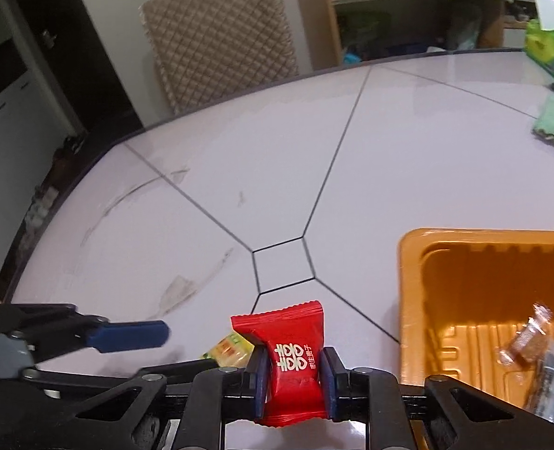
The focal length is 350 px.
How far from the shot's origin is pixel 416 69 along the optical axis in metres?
0.496

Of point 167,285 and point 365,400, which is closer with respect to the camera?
point 365,400

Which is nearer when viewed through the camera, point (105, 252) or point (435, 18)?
point (105, 252)

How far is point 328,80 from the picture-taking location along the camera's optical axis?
518mm

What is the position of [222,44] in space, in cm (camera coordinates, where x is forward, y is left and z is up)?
(99.8, 17.6, 58.1)

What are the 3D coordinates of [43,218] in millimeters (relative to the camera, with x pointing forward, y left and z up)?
(1921, 1533, 92)

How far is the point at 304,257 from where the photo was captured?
0.283 meters

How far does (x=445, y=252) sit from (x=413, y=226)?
100 mm

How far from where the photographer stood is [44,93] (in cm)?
234.9

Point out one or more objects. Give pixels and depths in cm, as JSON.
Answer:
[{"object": "orange basket", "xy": [412, 285], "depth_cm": 16.7}, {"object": "red candy", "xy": [292, 368], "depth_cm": 12.5}]

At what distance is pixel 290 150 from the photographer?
0.396 meters

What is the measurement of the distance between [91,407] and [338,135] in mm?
381

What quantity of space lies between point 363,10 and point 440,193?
47.26 inches

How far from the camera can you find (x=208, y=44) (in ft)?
3.258

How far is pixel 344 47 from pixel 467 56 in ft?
2.331

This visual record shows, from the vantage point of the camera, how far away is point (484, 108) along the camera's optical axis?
0.383 m

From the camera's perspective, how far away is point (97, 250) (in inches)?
14.38

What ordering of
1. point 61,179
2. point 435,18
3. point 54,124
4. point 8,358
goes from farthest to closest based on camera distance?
point 54,124
point 61,179
point 435,18
point 8,358
